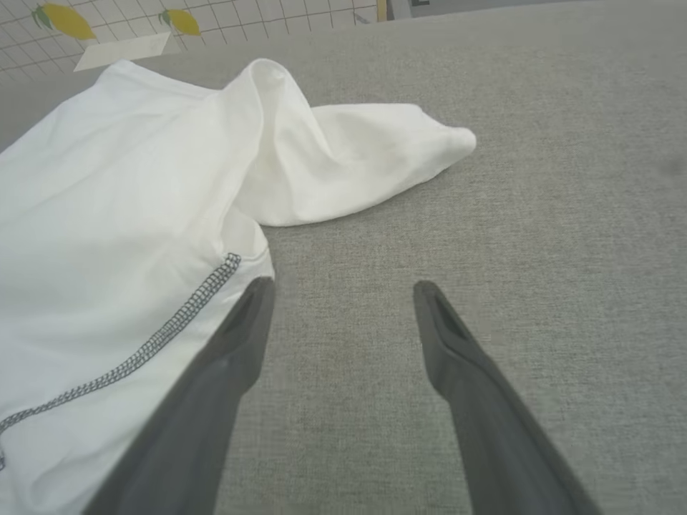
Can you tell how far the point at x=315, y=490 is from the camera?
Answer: Close to 5.7 in.
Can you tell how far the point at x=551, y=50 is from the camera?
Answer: Close to 9.9 in.
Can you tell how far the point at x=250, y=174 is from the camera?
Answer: Close to 7.8 in.
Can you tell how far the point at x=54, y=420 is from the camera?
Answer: Close to 6.0 in.
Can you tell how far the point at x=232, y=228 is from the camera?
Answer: Close to 7.5 in.
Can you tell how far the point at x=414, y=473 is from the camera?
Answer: Close to 5.7 in.
